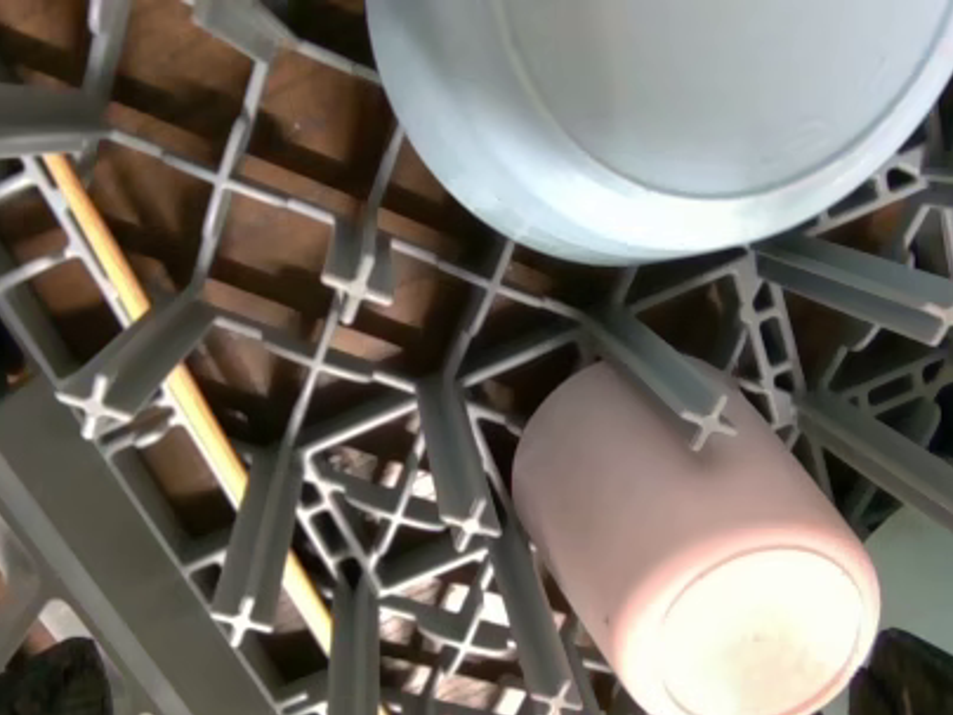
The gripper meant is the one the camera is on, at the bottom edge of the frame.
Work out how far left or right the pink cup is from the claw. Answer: 4.5 cm to the right
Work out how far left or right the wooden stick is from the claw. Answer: 7.4 cm to the left
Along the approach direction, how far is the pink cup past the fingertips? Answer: 5.5 cm
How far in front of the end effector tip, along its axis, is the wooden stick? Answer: 12.9 cm
